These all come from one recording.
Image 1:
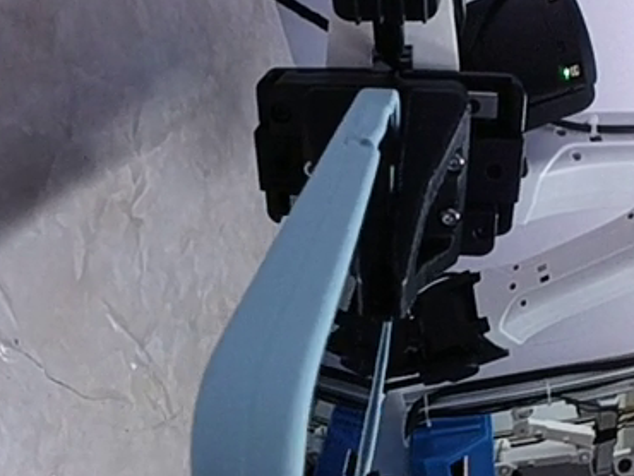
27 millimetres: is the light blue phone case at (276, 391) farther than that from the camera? Yes
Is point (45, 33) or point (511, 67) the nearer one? point (45, 33)
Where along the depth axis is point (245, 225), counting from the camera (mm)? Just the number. 410
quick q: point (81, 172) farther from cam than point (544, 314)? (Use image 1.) No
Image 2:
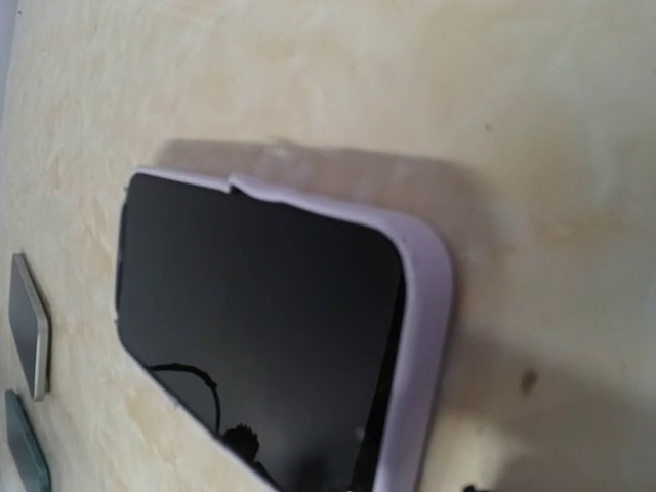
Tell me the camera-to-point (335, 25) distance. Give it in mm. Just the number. 127
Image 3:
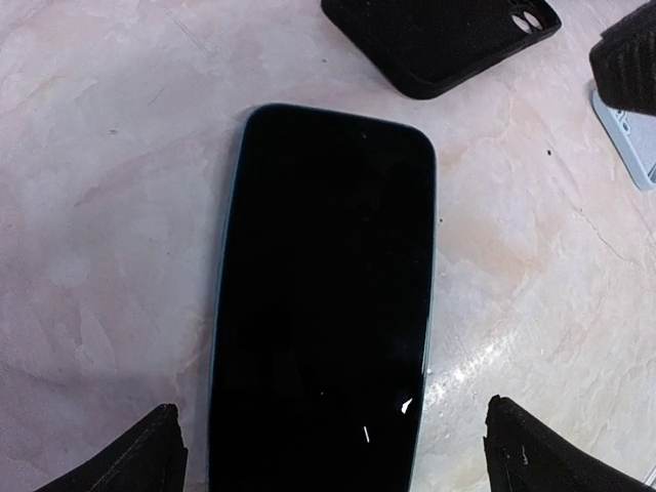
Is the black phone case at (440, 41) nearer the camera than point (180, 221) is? No
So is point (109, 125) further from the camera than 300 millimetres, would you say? No
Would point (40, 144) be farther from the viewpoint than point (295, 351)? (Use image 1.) Yes
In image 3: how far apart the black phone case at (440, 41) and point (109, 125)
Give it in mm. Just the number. 151
